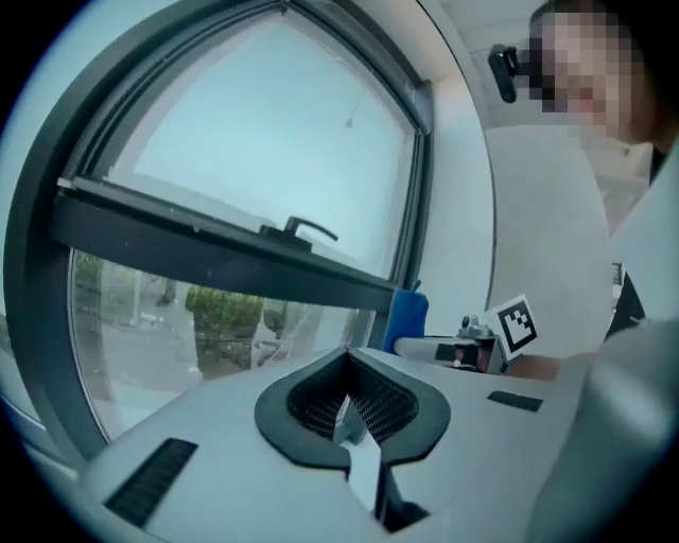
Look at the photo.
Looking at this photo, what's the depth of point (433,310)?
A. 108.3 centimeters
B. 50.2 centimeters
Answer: B
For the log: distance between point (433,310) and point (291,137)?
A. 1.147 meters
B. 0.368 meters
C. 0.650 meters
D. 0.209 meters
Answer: C
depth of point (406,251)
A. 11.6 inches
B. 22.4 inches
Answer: B
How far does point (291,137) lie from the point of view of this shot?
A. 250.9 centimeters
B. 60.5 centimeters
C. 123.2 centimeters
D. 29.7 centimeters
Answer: D
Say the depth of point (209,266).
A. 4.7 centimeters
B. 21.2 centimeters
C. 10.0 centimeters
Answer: B
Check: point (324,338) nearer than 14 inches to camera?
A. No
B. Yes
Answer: A
